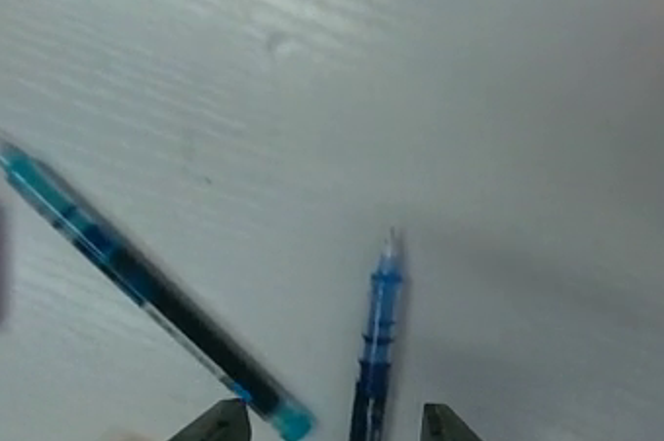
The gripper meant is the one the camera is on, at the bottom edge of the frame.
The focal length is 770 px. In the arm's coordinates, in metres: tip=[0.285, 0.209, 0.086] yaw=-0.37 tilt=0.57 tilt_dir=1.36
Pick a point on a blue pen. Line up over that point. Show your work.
Blue pen: pixel (389, 278)
Spot straight below the gripper: (367, 317)
Offset right in the image ≈ 0.006 m
Offset up in the image ≈ 0.012 m
Image right, in the arm's axes = (cos(yaw), sin(yaw)) = (cos(-0.37), sin(-0.37)) = (0.932, -0.362)
Image up, in the arm's axes = (-sin(yaw), cos(yaw)) = (0.362, 0.932)
Move = offset right × image right + offset up × image up = 0.006 × (0.932, -0.362) + 0.012 × (0.362, 0.932) = (0.010, 0.009) m
Target = tip + move = (0.285, 0.209) + (0.010, 0.009) = (0.295, 0.218) m
Length of the move = √(0.010² + 0.009²) = 0.013 m
Already lined up (within 0.02 m)? 0.013 < 0.02, so yes
